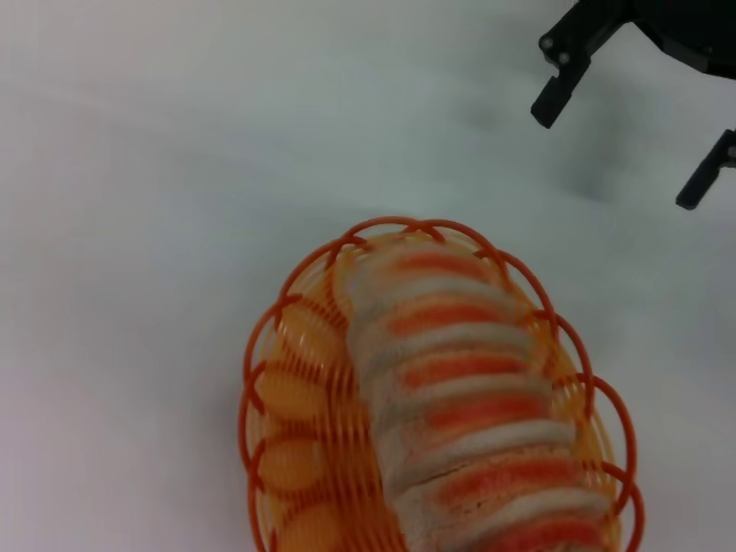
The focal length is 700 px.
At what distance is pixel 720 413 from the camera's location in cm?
30.8

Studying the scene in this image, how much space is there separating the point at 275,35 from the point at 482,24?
0.120 metres

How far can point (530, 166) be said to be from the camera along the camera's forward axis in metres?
0.365

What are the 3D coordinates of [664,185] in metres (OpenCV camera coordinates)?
(0.156, -0.048, 0.363)

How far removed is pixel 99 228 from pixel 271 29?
153mm

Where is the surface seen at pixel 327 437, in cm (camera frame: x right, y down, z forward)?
(-1.3, 6.3, 27.7)

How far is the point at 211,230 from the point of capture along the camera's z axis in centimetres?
33.9

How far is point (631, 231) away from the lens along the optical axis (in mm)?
349

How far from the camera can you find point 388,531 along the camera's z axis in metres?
0.264

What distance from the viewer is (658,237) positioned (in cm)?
34.9

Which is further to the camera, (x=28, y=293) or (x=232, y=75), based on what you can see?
(x=232, y=75)

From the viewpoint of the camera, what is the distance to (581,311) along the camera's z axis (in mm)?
328

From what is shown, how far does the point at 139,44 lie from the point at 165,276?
0.484 feet

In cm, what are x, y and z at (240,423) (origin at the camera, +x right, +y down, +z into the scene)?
(-5.0, 6.1, 29.5)

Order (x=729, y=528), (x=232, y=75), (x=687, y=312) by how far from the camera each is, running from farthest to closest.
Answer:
(x=232, y=75) > (x=687, y=312) > (x=729, y=528)

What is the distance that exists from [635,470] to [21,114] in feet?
1.115

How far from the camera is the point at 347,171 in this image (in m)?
0.358

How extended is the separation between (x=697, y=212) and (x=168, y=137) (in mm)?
271

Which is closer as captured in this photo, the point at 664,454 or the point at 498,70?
the point at 664,454

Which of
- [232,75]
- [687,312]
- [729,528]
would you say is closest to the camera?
[729,528]

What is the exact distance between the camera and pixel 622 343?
1.055 feet

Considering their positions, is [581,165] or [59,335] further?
[581,165]

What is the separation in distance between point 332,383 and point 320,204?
103mm
